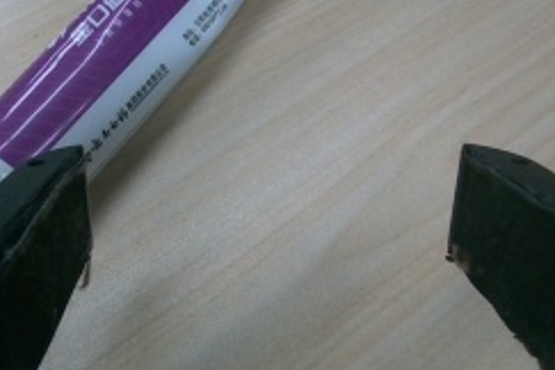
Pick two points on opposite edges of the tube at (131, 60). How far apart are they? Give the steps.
True span ≈ 3.0 cm
Endpoints: (83, 14), (165, 92)
Span in pixels = √((165 - 83)² + (92 - 14)²) = 113 px
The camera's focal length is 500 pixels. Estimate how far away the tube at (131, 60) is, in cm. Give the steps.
Distance = focal length · true span / span in pixels = 500 · 3.0 / 113 = 13.3 cm
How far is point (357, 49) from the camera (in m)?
0.17
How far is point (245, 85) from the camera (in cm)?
15.8
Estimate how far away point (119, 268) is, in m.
0.13
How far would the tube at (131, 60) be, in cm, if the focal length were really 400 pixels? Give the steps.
Distance = focal length · true span / span in pixels = 400 · 3.0 / 113 = 10.6 cm
